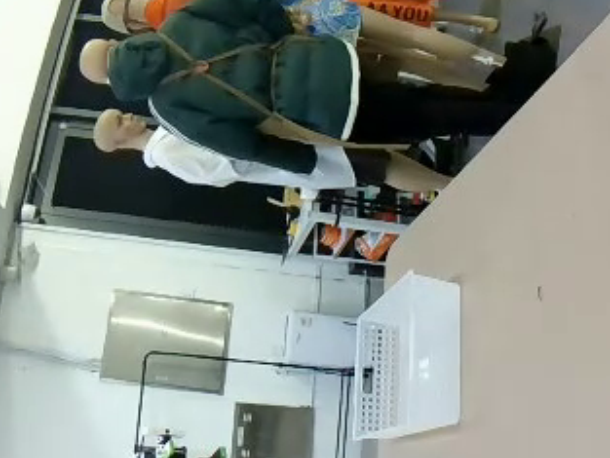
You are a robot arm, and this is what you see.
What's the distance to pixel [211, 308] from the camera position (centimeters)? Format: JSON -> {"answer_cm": 434.7}
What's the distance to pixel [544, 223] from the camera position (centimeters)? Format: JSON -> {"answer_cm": 73.1}
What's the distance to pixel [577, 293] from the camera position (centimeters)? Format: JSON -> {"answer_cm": 64.3}
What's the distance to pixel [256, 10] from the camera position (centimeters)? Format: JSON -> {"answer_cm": 224.9}
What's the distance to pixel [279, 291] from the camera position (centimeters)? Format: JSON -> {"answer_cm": 449.6}
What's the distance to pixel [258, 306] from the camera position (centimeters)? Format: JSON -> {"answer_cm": 443.3}
